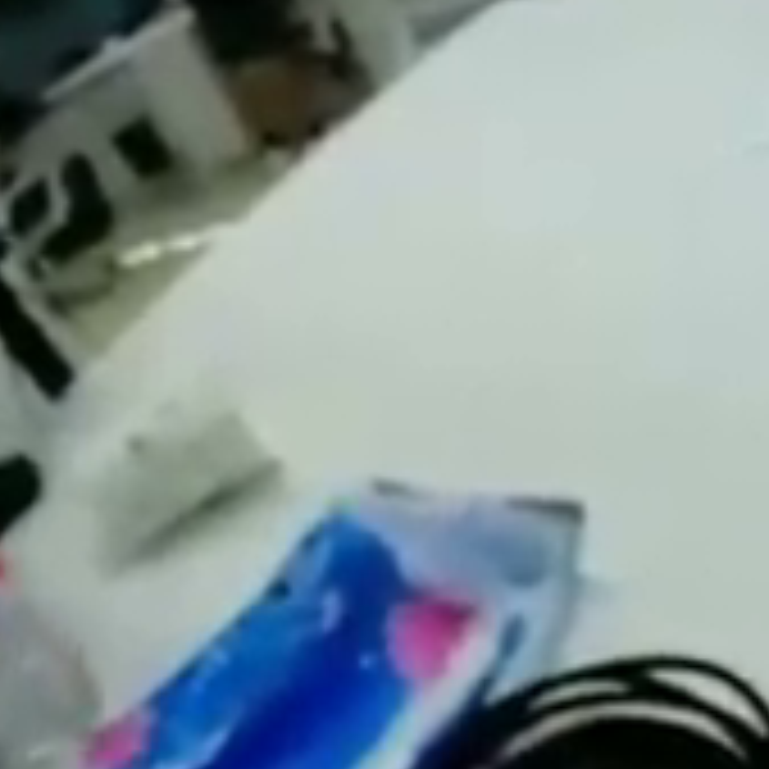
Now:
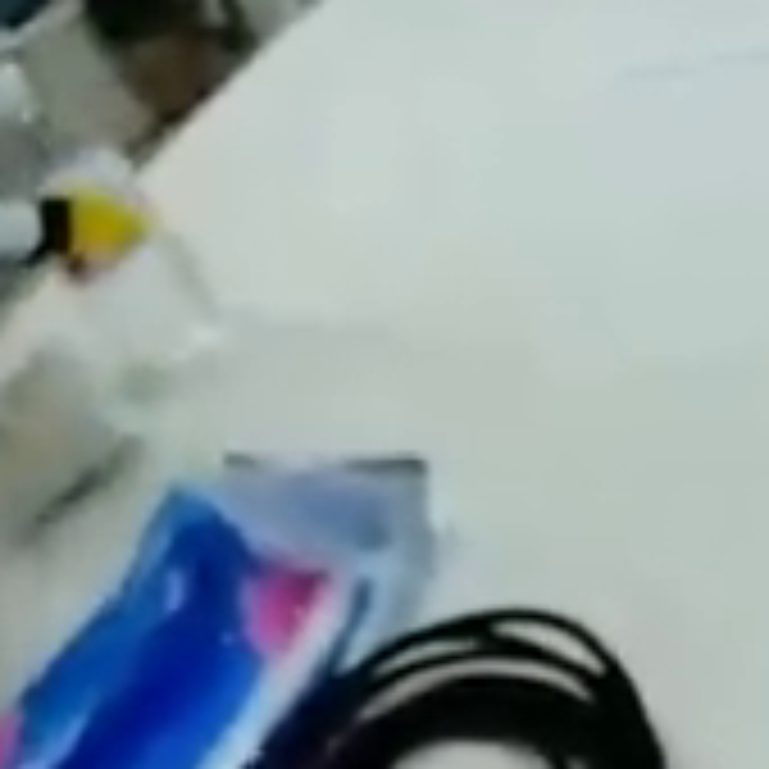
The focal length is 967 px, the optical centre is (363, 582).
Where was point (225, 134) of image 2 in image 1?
[356, 163]
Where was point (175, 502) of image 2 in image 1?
[334, 526]
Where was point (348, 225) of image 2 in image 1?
[487, 266]
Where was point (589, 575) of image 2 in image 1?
[733, 629]
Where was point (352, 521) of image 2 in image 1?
[507, 557]
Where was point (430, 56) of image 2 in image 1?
[564, 106]
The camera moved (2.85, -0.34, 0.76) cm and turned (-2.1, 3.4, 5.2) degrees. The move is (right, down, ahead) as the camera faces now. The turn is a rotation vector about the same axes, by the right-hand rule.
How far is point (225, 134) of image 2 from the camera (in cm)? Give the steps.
Match in image 1: (356, 163)
Lens distortion: too large to triangulate
Depth ~ 72.0 cm
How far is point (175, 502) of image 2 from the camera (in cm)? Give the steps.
Match in image 1: (334, 526)
Lens distortion: small
Without the rotation = (334, 526) rotated by (2.1, -3.4, -5.2) degrees = (270, 496)
Parallax in x = 270 - 175 = 95 px
Pixels from centre = 270 - 363 = -93 px
Depth = (focal length * move right - pixels from centre * move ahead) / parallax = (967 * 2.85 - (-93) * 0.76) / 95 = (2755.95 - (-70.68)) / 95 = 2826.63 / 95 = 29.8 cm
